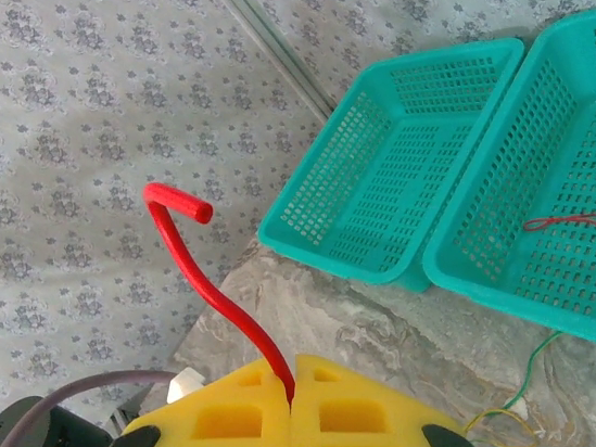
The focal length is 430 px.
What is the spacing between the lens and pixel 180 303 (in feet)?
2.647

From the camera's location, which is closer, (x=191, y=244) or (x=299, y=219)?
(x=299, y=219)

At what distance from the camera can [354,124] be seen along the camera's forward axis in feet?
2.226

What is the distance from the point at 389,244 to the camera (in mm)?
584

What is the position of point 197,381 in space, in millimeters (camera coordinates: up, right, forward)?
(-92, -59, 246)

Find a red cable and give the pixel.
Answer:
(217, 298)

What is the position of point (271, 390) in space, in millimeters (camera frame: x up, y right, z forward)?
(-30, -5, 76)

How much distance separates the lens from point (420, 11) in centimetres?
59.0

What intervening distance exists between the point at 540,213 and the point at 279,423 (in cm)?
49.2

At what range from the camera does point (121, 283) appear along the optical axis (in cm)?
72.9

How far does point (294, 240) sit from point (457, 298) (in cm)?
24.2

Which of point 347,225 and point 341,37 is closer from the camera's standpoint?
point 347,225

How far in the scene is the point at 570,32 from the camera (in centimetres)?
47.2

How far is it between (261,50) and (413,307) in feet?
1.883

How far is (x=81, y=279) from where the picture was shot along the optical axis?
68.7 cm

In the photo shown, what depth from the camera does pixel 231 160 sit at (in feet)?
2.696

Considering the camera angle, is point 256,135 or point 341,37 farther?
point 256,135

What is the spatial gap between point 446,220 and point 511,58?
0.228 meters
